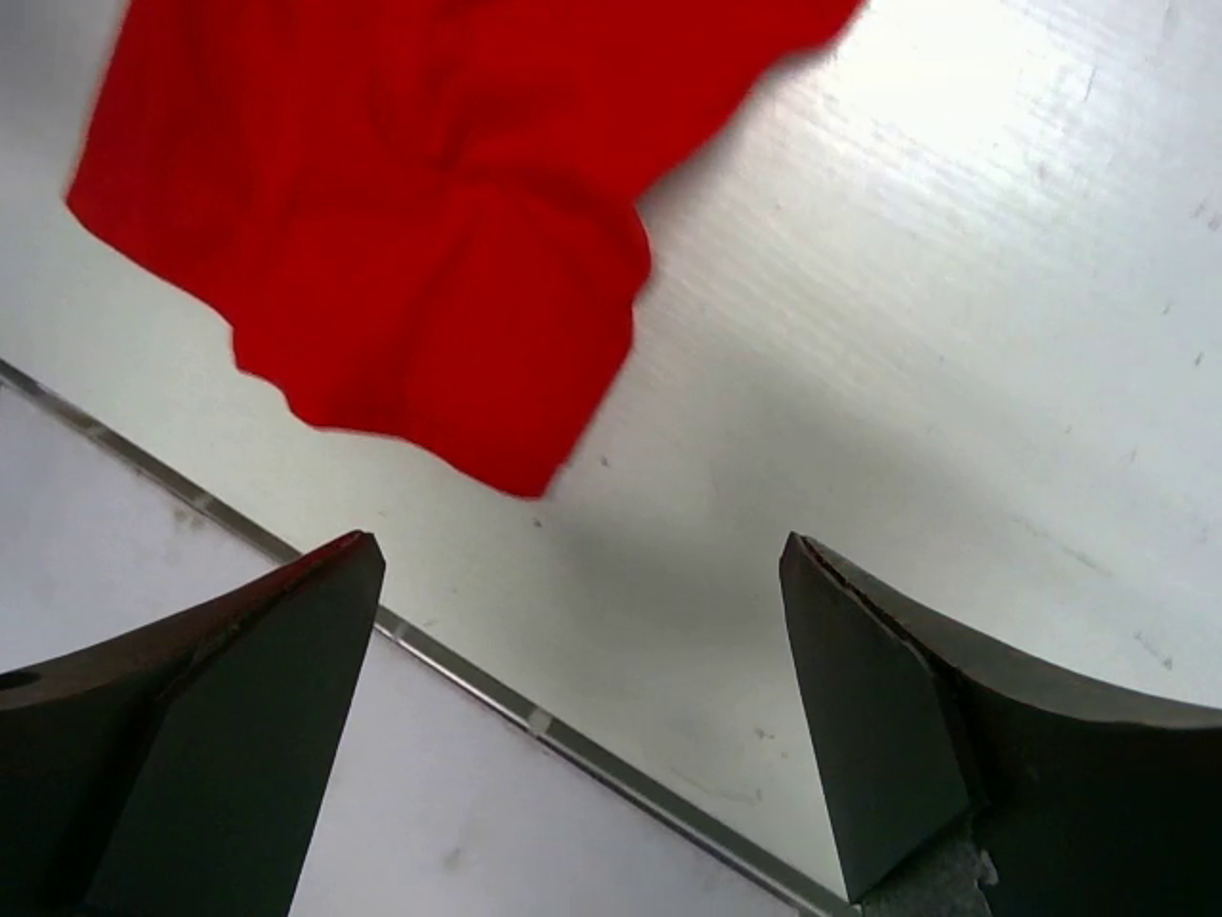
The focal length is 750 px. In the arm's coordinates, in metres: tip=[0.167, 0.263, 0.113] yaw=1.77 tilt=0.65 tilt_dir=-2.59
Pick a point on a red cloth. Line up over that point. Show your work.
Red cloth: at (396, 186)
Where the gripper would land: (670, 439)
Gap right in the image ≈ -0.086 m
Gap up in the image ≈ 0.076 m
Image right, in the arm's axes = (cos(yaw), sin(yaw)) = (cos(1.77), sin(1.77)) = (-0.198, 0.980)
Image up, in the arm's axes = (-sin(yaw), cos(yaw)) = (-0.980, -0.198)
Move = gap right × image right + gap up × image up = -0.086 × (-0.198, 0.980) + 0.076 × (-0.980, -0.198) = (-0.057, -0.099) m
New position = tip + move = (0.167, 0.263) + (-0.057, -0.099) = (0.110, 0.164) m
Distance to move = √((-0.057)² + (-0.099)²) = 0.114 m
Lined up before moving (within 0.02 m)? 0.114 ≥ 0.02, so no
